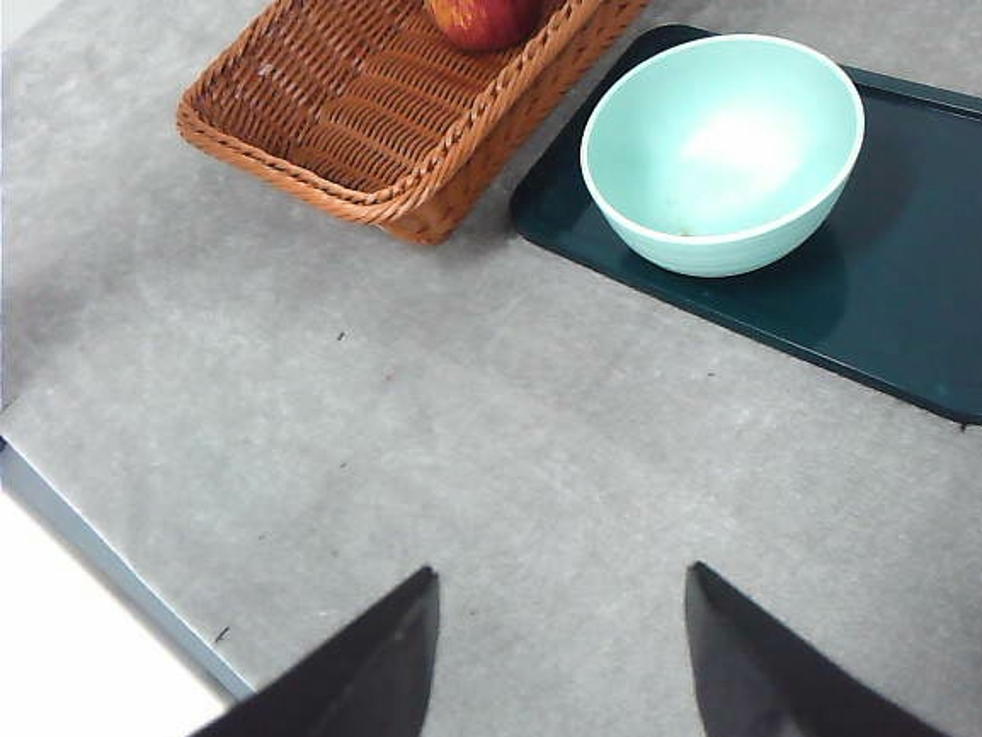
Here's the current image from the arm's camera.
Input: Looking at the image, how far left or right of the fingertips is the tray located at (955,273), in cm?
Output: Should be 17.4 cm to the right.
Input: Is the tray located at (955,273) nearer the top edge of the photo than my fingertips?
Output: Yes.
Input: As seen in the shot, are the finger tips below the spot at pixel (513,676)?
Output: No.
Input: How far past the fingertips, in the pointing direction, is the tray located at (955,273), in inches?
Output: Around 9.1 in forward.
